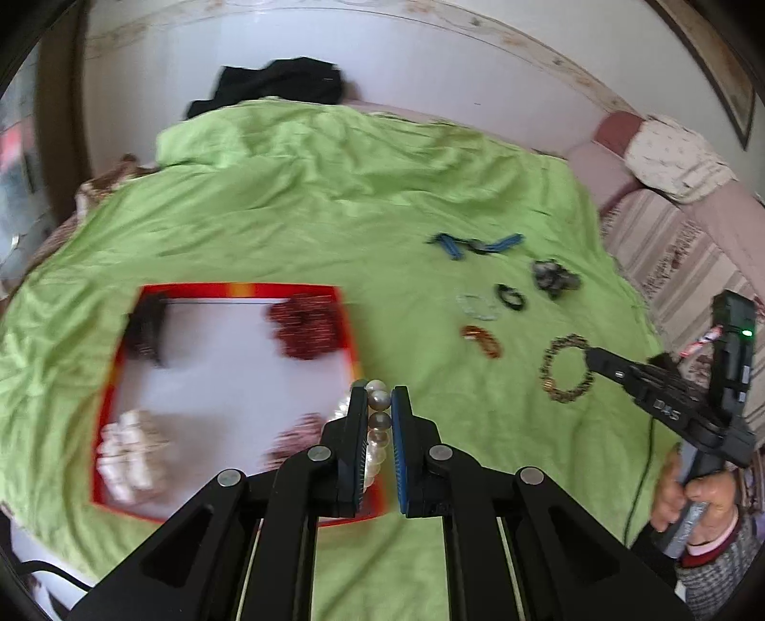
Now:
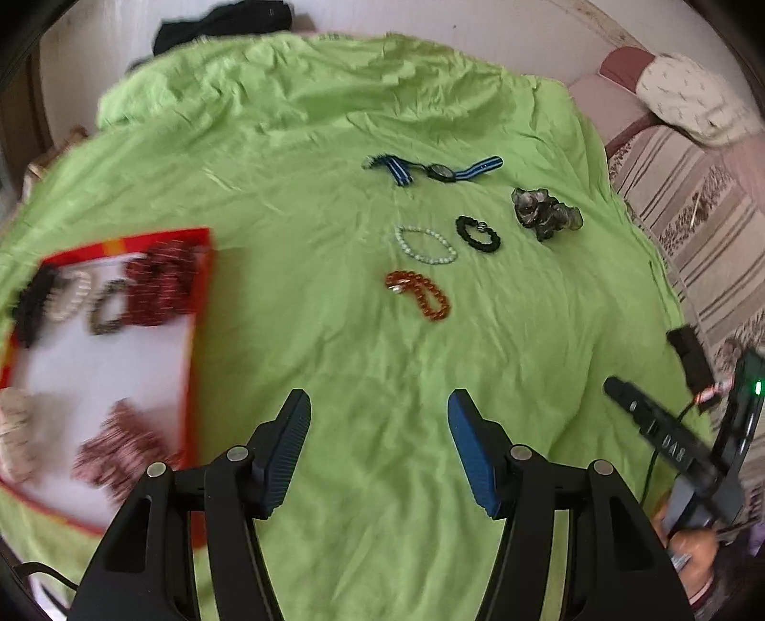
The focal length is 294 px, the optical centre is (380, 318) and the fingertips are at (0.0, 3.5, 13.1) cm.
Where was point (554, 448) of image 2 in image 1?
[574, 437]
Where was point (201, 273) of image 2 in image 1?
[343, 321]
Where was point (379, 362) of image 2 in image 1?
[468, 385]
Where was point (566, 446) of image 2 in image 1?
[581, 435]
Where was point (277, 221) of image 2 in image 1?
[377, 285]
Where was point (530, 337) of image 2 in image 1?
[550, 368]
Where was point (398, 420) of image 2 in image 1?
[484, 419]
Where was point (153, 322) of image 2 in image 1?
[309, 356]
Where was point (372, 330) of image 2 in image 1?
[459, 365]
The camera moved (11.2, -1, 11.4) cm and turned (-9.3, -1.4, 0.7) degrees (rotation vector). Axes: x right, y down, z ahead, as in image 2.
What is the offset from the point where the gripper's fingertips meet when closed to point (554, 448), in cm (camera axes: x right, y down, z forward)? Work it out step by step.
Same point in image 1: (574, 437)
Lens distortion: too large to triangulate
Depth by eye ≈ 19.3 cm
Right of the camera ≈ 14.3 cm
Down from the camera ≈ 10.7 cm
From the fingertips = (right, down, depth) - fingertips = (14.3, 10.7, 19.3) - (0.0, 3.5, 13.1) = (14.3, 7.2, 6.2) cm
Would closing now pinch that exact spot? no
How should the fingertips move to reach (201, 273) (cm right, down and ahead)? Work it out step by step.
Same point in image 1: (343, 321)
Lens distortion: too large to triangulate
Depth by eye ≈ 20.4 cm
Right of the camera ≈ -14.5 cm
Down from the camera ≈ -3.6 cm
From the fingertips = (right, down, depth) - fingertips = (-14.5, -3.6, 20.4) - (0.0, 3.5, 13.1) = (-14.5, -7.1, 7.3) cm
Would closing now pinch that exact spot? no
